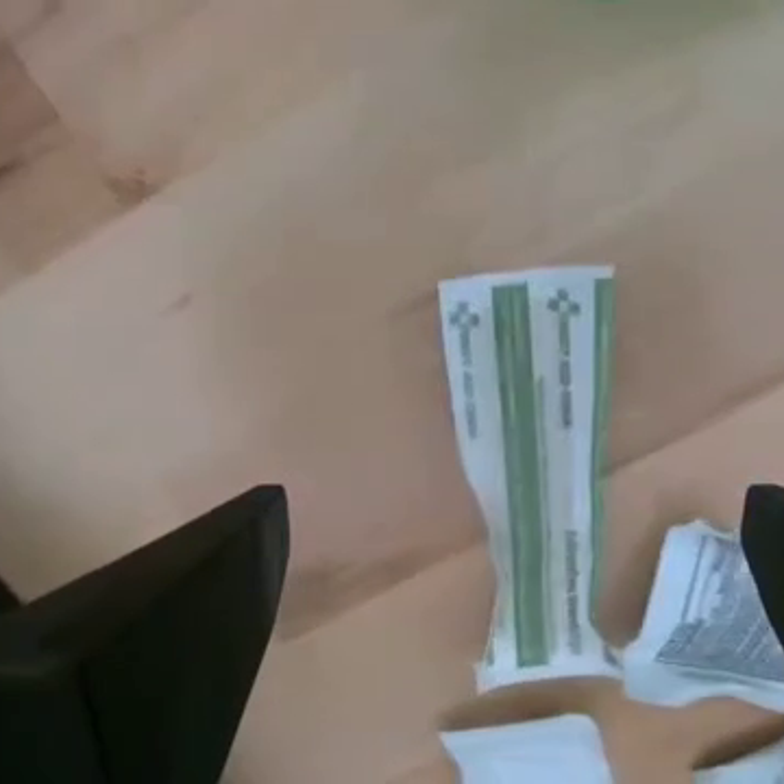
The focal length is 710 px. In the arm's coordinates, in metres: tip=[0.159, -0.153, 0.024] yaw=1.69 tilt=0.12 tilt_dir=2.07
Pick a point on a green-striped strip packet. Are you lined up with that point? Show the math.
Green-striped strip packet: at (536, 462)
Where the gripper would land: (491, 438)
Error right in the picture ≈ 0.009 m
Error up in the picture ≈ -0.006 m
Picture right, in the arm's axes = (cos(yaw), sin(yaw)) = (cos(1.69), sin(1.69)) = (-0.119, 0.993)
Picture up, in the arm's axes = (-sin(yaw), cos(yaw)) = (-0.993, -0.119)
Move = error right * picture right + error up * picture up = 0.009 * (-0.119, 0.993) + (-0.006) * (-0.993, -0.119) = (0.005, 0.010) m
Goal = tip + move = (0.159, -0.153) + (0.005, 0.010) = (0.164, -0.143) m
Distance to move = sqrt(0.005^2 + 0.010^2) = 0.011 m
Lined up (within 0.02 m)? 0.011 < 0.02, so yes
